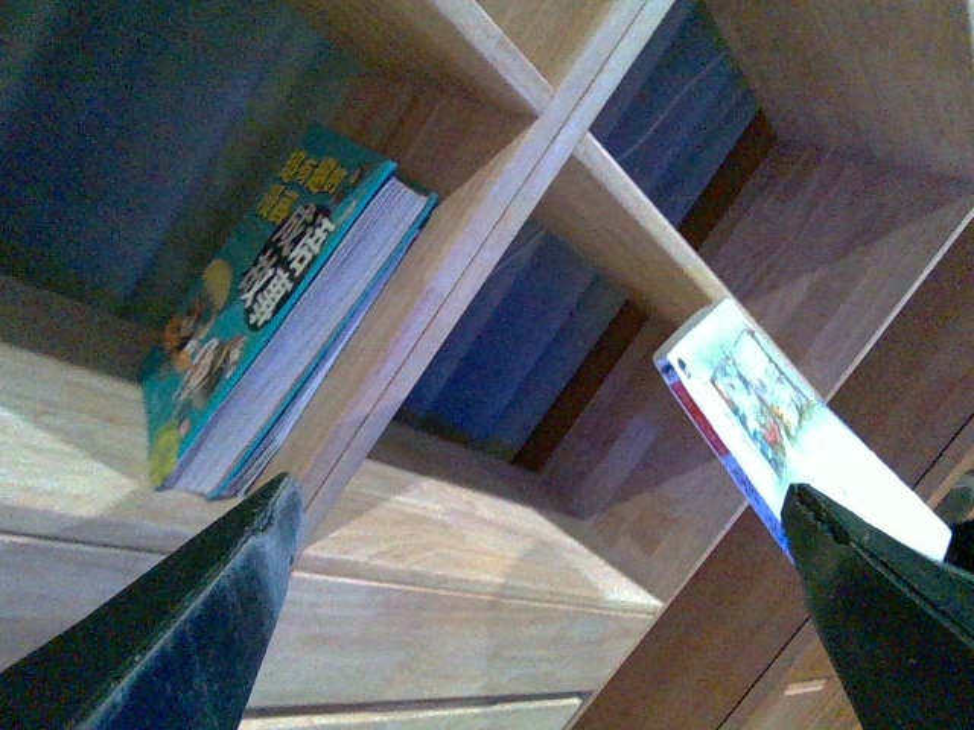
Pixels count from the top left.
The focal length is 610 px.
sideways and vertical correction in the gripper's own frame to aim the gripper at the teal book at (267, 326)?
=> Go 0.14 meters left and 0.09 meters down.
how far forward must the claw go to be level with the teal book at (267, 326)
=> 0.25 meters more.
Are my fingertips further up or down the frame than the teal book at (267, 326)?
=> In the frame, the fingertips appear further down.
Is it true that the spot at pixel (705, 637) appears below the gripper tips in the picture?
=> Yes.
